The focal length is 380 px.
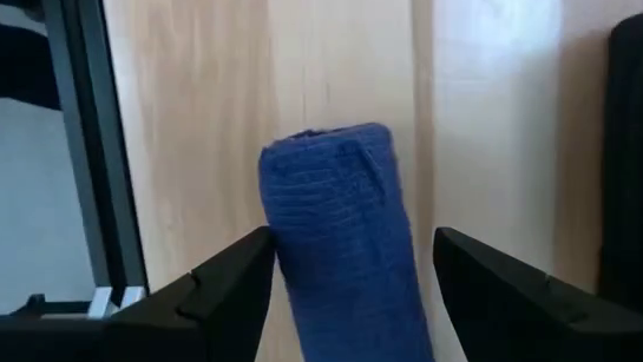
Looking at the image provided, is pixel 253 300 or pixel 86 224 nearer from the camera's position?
pixel 253 300

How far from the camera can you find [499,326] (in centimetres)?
7.5

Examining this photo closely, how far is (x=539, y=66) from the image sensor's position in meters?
0.12

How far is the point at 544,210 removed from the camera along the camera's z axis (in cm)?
12.5

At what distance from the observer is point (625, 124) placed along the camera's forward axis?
0.11 m

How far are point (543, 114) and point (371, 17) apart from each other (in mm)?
62

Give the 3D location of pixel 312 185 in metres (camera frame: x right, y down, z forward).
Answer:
(-0.002, 0.001, 0.093)

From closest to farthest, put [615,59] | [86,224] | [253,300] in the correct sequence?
1. [253,300]
2. [615,59]
3. [86,224]

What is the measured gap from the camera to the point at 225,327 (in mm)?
68

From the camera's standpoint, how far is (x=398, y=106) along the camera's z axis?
0.400ft

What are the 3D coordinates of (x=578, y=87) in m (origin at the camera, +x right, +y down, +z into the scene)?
(0.079, -0.029, 0.116)

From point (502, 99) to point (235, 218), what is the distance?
0.10 meters

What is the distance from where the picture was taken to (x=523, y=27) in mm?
114

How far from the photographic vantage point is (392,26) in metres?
0.12

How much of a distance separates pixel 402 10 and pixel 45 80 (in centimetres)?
12.0

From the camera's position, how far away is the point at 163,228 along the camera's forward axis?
13.7cm

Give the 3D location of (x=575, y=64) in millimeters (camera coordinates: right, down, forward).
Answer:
(77, -35, 115)

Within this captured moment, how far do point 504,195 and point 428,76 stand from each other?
0.151 feet

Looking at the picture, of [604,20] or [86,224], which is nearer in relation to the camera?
[604,20]

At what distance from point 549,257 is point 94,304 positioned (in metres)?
0.16

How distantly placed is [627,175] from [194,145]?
13.3 centimetres

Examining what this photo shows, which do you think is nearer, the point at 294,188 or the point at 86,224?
the point at 294,188

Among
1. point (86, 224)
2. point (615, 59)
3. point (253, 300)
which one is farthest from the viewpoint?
point (86, 224)
